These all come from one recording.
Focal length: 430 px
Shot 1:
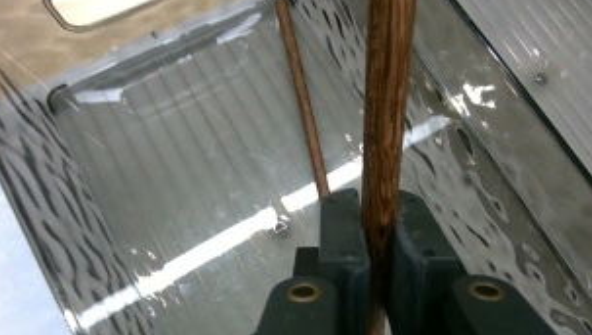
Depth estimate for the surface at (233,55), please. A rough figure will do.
25 cm

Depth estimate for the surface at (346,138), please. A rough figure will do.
24 cm

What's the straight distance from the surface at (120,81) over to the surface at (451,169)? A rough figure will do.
19 cm

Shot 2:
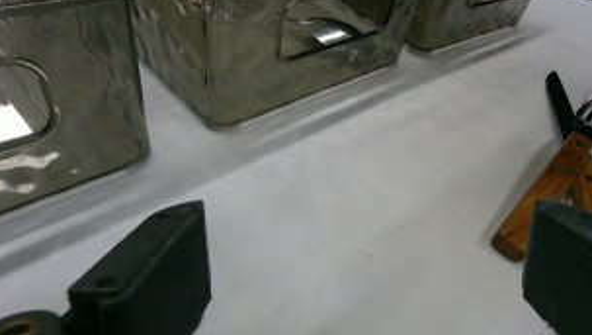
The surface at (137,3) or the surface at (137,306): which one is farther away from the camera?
The surface at (137,3)

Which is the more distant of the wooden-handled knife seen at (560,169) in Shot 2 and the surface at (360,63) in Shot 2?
The surface at (360,63) in Shot 2

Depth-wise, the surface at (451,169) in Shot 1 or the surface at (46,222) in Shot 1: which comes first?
The surface at (46,222) in Shot 1

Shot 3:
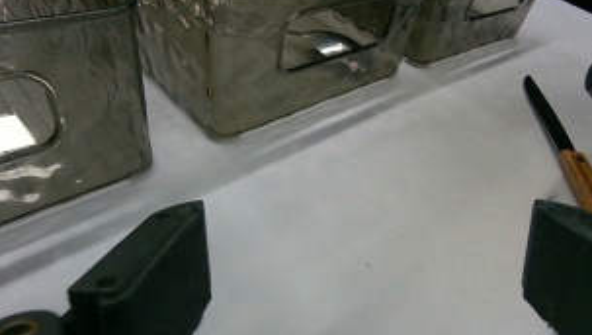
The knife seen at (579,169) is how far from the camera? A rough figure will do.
23 cm

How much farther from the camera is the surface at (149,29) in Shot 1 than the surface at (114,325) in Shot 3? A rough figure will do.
18 cm

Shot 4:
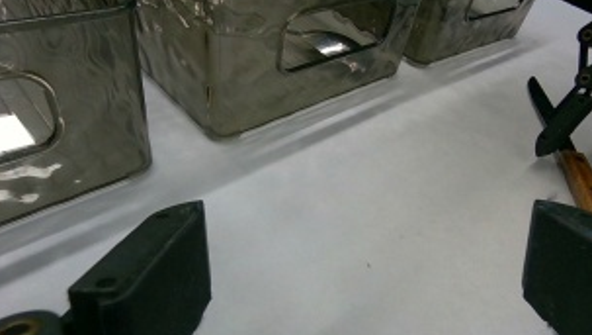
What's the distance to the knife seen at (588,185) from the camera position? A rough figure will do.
22 cm

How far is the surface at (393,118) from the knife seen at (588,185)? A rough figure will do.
12 cm

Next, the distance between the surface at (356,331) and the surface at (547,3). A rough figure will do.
48 cm

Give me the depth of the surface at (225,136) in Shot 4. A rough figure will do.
22 cm

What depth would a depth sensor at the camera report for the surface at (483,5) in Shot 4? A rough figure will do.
31 cm

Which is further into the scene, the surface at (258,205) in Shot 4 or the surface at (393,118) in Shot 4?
The surface at (393,118) in Shot 4

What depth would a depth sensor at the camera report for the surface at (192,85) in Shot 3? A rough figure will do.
22 cm

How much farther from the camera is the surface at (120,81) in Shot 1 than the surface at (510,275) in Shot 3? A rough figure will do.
6 cm

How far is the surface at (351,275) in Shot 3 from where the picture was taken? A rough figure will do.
17 cm

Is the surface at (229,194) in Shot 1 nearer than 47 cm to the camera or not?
Yes

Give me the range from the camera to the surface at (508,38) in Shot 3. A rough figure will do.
38 cm

